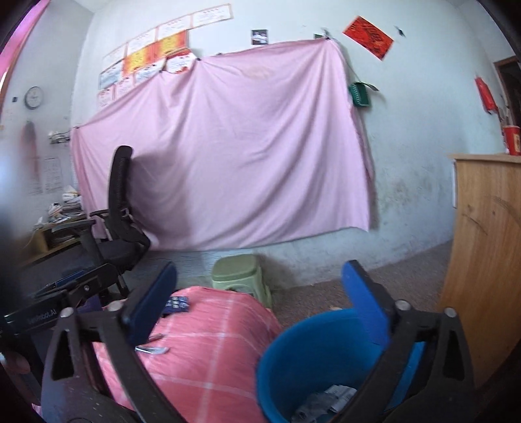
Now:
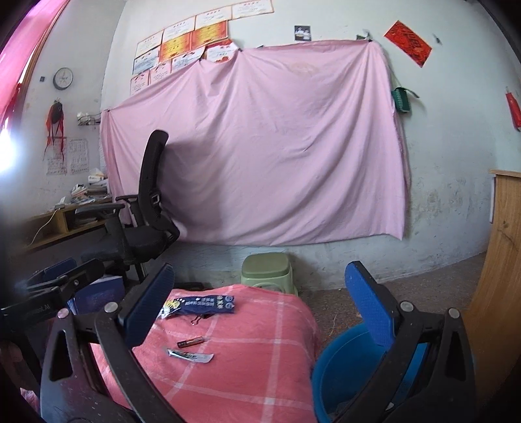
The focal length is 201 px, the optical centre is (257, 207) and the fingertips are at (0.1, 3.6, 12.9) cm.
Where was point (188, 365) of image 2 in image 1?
[148, 357]
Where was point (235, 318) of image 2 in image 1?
[189, 316]
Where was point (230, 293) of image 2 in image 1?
[186, 294]
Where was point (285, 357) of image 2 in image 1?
[226, 348]
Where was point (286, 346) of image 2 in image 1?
[229, 338]
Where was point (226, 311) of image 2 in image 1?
[181, 310]
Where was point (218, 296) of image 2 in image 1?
[174, 297]
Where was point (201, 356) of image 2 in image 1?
[158, 349]
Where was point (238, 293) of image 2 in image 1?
[193, 294]
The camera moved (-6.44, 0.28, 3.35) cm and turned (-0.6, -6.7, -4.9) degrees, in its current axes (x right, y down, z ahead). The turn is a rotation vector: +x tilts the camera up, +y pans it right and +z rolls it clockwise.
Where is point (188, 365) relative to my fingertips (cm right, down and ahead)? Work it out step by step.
In image 1: (148, 357)
Lens distortion: too large to triangulate
Depth by eye ≈ 17.9 cm
Right of the camera ≈ -8.6 cm
Down from the camera ≈ 19.6 cm
From the fingertips = (right, down, depth) - fingertips = (-8.6, 19.6, 17.9) - (0.1, 3.6, 12.9) = (-8.7, 16.0, 5.0) cm
If I closed now, would that point be between the fingertips? no
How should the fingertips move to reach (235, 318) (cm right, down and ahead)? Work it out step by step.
In image 1: (189, 316)
Lens distortion: too large to triangulate
Depth by eye ≈ 27.5 cm
Right of the camera ≈ -3.3 cm
Down from the camera ≈ 17.3 cm
From the fingertips = (right, down, depth) - fingertips = (-3.3, 17.3, 27.5) - (0.1, 3.6, 12.9) = (-3.4, 13.7, 14.6) cm
If I closed now, would that point be between the fingertips? no
